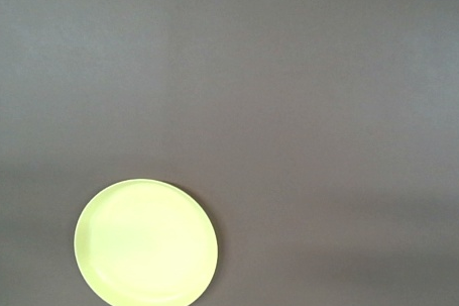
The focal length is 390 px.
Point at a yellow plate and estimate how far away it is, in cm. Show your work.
Pixel: (147, 247)
Endpoints: (74, 247), (218, 247)
Apparent size = 218 - 74 = 144 px
True size ≈ 18.6 cm
Depth = focal length * true size / apparent size = 390 * 18.6 / 144 = 50.4 cm
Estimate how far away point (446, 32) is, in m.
0.46
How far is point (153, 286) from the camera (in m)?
0.52
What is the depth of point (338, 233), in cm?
50.6
